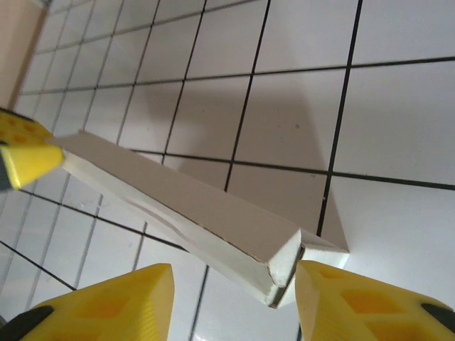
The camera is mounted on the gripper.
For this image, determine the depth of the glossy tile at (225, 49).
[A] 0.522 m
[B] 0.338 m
B
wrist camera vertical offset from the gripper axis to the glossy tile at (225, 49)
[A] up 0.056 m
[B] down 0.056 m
A
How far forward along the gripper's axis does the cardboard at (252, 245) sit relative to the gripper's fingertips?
0.014 m.
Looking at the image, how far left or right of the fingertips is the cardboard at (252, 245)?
Right 0.007 m.
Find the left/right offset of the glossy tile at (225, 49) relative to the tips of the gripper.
Left 0.006 m.
